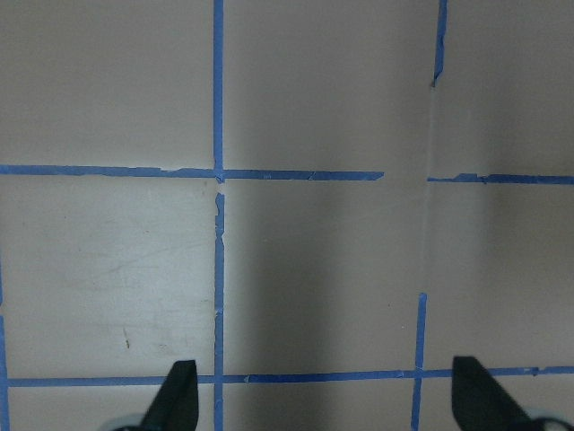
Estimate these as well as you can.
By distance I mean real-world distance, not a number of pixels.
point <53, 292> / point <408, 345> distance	0.41 m
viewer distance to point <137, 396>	0.48 m
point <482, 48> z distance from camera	0.47 m
